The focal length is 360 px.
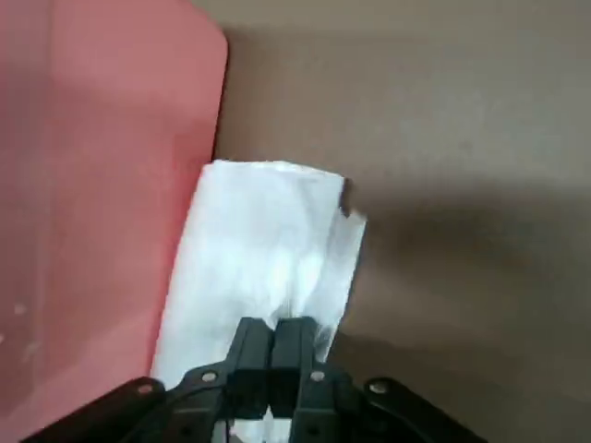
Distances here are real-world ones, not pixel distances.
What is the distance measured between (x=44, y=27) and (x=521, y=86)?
0.150 meters

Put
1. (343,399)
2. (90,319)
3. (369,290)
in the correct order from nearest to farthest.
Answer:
(343,399), (90,319), (369,290)

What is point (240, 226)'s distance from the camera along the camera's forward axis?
0.168m

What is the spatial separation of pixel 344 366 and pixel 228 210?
0.302ft

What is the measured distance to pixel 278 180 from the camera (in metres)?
0.163

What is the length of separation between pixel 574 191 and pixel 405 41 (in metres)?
0.083

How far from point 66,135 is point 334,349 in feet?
0.451

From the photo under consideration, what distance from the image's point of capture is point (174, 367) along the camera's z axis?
0.568 ft

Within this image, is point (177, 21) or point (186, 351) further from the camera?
point (186, 351)

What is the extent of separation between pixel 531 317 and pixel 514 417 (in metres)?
0.042

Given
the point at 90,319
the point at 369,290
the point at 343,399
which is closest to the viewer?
the point at 343,399

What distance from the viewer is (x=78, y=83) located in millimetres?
105

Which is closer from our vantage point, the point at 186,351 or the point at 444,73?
the point at 444,73

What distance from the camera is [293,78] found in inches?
6.38

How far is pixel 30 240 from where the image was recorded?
0.103 m

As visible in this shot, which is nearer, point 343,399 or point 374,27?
point 343,399

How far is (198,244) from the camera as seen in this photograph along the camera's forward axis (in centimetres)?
17.2

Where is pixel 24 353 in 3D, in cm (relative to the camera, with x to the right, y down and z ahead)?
(-8.5, 4.0, 11.0)

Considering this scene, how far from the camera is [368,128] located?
15.1 centimetres

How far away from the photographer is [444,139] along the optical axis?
139mm

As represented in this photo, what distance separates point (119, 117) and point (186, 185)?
0.050 m

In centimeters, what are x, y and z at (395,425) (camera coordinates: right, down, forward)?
(2.4, 4.9, 8.7)

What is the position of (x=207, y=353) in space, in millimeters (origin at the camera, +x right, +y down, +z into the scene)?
(-43, 60, 168)
